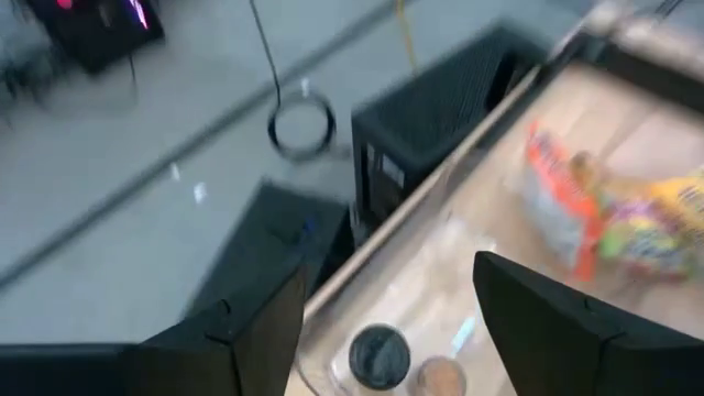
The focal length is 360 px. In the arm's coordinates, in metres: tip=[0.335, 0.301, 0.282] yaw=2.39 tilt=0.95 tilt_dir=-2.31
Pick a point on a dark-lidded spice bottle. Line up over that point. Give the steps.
Dark-lidded spice bottle: pixel (378, 355)
Spot straight below the gripper: (375, 364)
Error right in the image: about 0.002 m
Error up in the image: about 0.006 m
Image right, in the arm's axes = (cos(yaw), sin(yaw)) = (cos(2.39), sin(2.39)) = (-0.731, 0.683)
Image up, in the arm's axes = (-sin(yaw), cos(yaw)) = (-0.683, -0.731)
Move = error right * image right + error up * image up = 0.002 * (-0.731, 0.683) + 0.006 * (-0.683, -0.731) = (-0.006, -0.003) m
Target = tip + move = (0.335, 0.301) + (-0.006, -0.003) = (0.329, 0.298) m
Distance to move = sqrt((-0.006)^2 + (-0.003)^2) = 0.007 m
Already lined up (within 0.02 m)? 0.007 < 0.02, so yes
